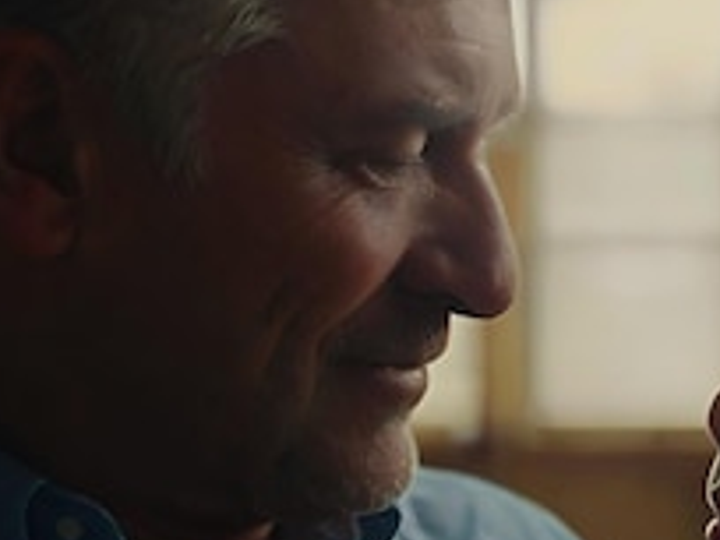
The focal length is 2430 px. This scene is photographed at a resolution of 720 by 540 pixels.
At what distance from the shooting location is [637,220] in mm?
5073

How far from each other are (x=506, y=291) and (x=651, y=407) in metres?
3.76

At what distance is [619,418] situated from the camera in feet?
16.6

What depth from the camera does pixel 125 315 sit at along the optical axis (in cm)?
132

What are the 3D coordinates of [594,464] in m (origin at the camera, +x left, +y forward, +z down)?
(-0.48, 5.01, 0.40)

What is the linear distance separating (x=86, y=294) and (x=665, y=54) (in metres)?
3.83

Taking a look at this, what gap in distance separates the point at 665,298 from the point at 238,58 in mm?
3794

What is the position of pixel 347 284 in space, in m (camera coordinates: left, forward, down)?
(0.01, 1.30, 0.01)

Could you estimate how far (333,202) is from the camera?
1309mm

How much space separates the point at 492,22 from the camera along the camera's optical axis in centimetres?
137

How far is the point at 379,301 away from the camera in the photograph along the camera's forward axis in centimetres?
131

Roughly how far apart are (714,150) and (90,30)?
381 centimetres

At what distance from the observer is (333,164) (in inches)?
51.8

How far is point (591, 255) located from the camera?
5.09 meters

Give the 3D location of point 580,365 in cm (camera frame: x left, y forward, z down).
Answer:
(-46, 510, 20)

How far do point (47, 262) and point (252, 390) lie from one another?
14 centimetres

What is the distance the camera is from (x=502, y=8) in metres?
1.39

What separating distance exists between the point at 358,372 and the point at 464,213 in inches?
4.2
